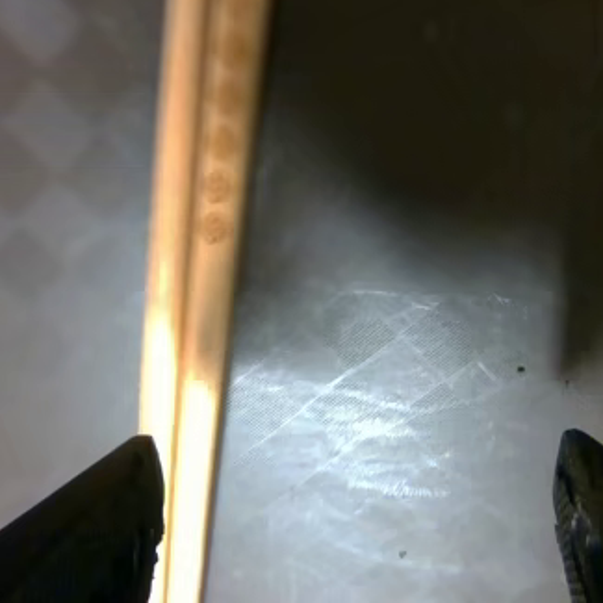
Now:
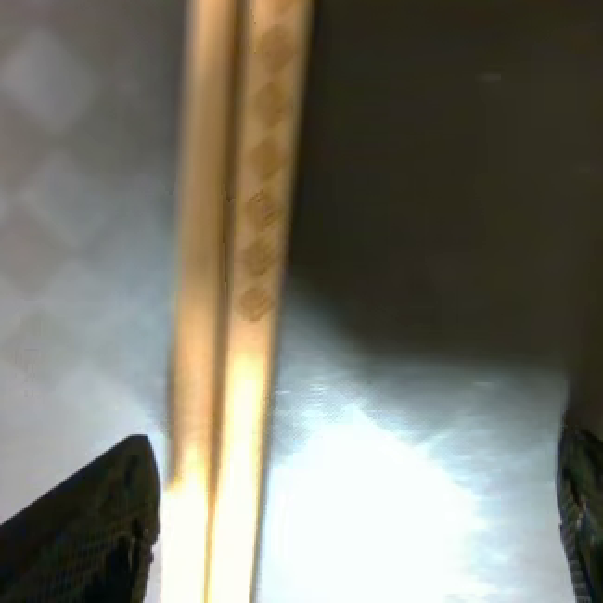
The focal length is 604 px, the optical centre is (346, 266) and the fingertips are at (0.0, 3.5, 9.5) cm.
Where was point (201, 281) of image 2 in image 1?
[172, 203]
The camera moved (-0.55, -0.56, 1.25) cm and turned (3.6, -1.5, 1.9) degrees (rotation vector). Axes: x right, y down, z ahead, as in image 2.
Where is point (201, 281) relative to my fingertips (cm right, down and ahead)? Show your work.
Match in image 1: (172, 203)
Lens distortion: small
Corrected for the turn = (172, 203) rotated by (-3.6, 1.5, -1.9) degrees = (188, 247)
Disparity in y = 247 - 281 = -34 px
Pixels from centre = 247 - 266 = -19 px
Depth = (focal length * move down - pixels from centre * move ahead) / disparity = (604 * (-0.56) - (-19) * 1.25) / (-34) = (-338.24 - (-23.75)) / (-34) = -314.49 / (-34) = 9.2 cm
Right of the camera = (x - centre x) * depth / focal length = (201 - 346) * 9.2 / 604 = -2.2 cm
Down from the camera = (y - centre y) * depth / focal length = (281 - 266) * 9.2 / 604 = 0.2 cm
Offset = (right, down, depth) - fingertips = (-2.2, 0.2, 9.2) - (0.0, 3.5, 9.5) = (-2.2, -3.3, -0.3) cm
Between the fingers? no
